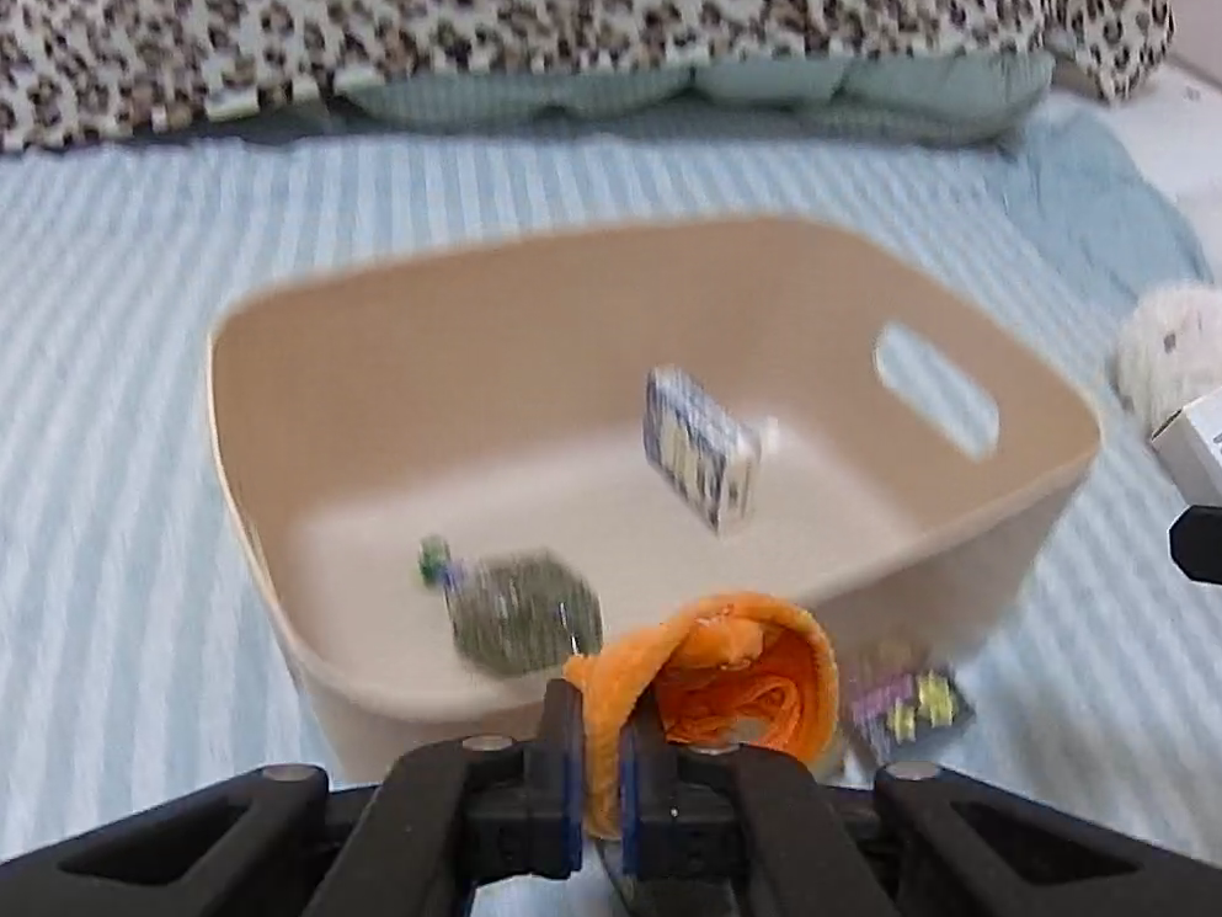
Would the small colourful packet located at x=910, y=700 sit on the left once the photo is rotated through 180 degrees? yes
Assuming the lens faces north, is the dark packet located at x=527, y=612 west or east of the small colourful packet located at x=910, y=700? west
